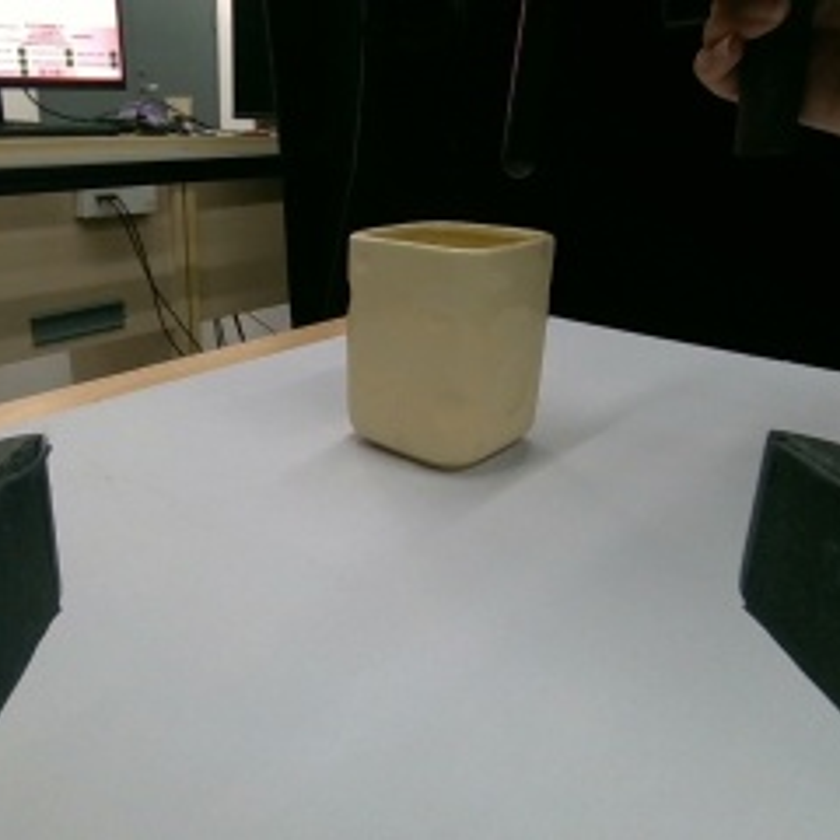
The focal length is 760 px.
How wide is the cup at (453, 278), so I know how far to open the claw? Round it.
about 10 cm
